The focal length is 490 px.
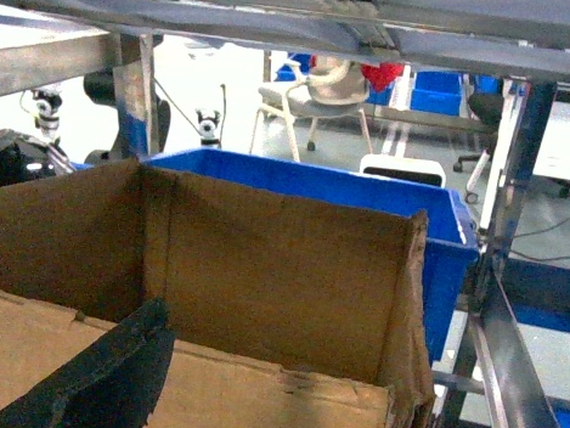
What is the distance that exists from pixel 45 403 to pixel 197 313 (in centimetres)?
50.5

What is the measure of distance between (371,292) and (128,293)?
269 millimetres

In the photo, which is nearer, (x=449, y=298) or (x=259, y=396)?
(x=259, y=396)

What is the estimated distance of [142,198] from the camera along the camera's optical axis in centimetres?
55.2

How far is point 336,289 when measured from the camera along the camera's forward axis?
0.502 meters

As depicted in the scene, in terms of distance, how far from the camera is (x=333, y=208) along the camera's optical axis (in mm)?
484

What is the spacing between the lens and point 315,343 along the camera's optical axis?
52.3 centimetres

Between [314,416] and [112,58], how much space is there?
778mm

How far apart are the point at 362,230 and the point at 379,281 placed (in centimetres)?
5.5

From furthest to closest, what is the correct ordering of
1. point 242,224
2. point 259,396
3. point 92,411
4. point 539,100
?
point 539,100 > point 242,224 > point 259,396 > point 92,411

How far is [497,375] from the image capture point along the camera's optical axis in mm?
636

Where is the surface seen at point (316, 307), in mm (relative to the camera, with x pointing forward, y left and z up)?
(513, -33, -97)

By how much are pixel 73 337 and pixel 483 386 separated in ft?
1.916

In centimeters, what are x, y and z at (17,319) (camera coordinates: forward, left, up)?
(22.8, 11.7, -4.6)

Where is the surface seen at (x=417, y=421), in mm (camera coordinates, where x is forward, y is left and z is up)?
(199, -55, -86)

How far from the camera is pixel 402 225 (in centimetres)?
46.4

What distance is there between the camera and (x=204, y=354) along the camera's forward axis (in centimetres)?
19.5

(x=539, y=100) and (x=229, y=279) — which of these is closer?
(x=229, y=279)

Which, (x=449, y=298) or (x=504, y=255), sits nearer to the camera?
(x=449, y=298)

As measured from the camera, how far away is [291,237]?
1.661 ft

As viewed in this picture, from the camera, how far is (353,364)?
514mm

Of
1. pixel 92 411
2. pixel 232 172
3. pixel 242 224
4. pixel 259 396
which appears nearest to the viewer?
pixel 92 411

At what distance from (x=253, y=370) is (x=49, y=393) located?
0.122 metres
